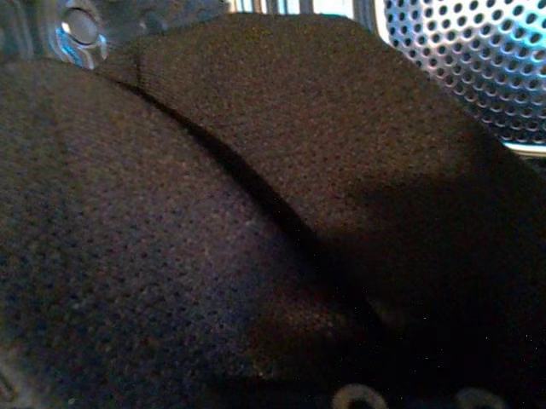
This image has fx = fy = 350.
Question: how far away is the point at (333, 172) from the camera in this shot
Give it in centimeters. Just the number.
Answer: 6.7

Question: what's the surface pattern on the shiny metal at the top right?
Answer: It's covered in a regular grid of small round holes.

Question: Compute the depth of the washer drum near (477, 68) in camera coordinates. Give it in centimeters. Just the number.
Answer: 35.7

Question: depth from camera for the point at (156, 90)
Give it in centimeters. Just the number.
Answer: 7.5

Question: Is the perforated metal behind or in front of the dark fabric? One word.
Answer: Behind

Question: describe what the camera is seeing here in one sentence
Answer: A blurry close-up of dark, fine-dotted fabric with a fold running across it, in what looks like a metal washer or dryer drum.

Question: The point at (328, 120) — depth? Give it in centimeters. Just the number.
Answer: 6.6

